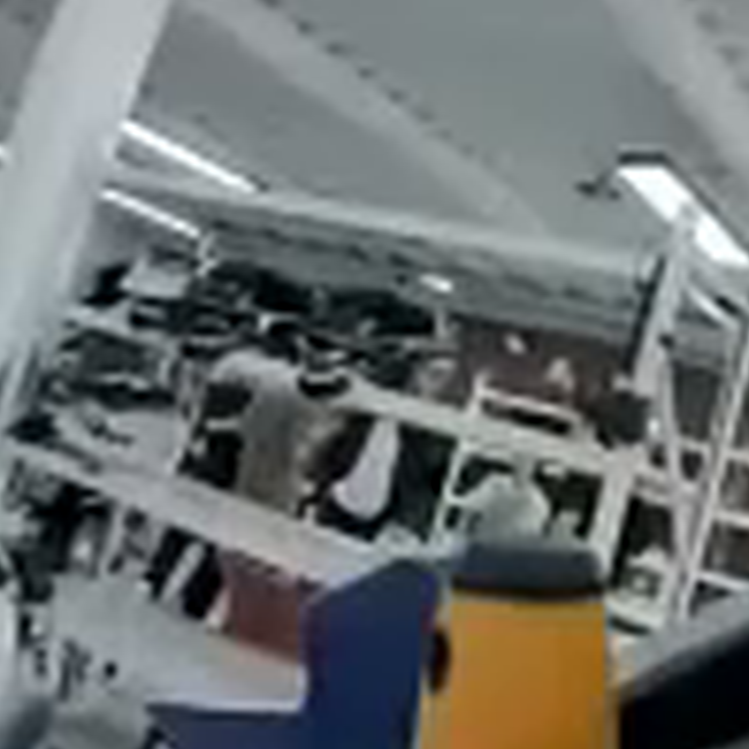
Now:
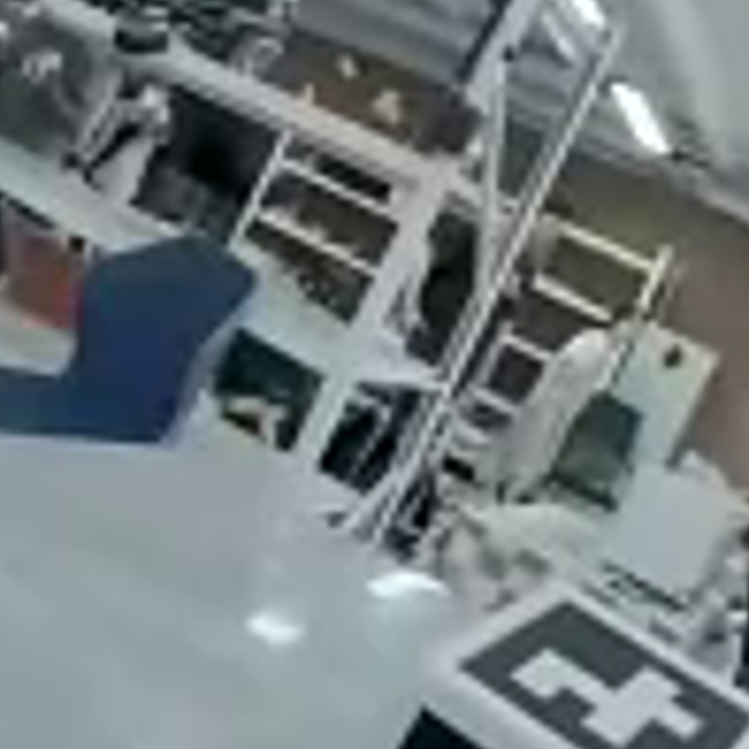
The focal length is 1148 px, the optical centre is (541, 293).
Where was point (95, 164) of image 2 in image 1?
[302, 504]
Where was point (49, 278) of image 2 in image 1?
[272, 613]
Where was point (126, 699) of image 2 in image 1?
out of view
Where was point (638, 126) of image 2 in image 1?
out of view
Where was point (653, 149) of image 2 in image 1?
out of view
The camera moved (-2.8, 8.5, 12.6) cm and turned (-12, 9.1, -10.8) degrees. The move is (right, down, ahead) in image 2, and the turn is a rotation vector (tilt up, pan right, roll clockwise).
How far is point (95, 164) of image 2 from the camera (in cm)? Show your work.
Match in image 1: (302, 504)
Lens distortion: too large to triangulate
Depth ≈ 295.6 cm
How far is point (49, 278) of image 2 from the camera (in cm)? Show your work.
Match in image 1: (272, 613)
Lens distortion: too large to triangulate
Depth ≈ 317.4 cm
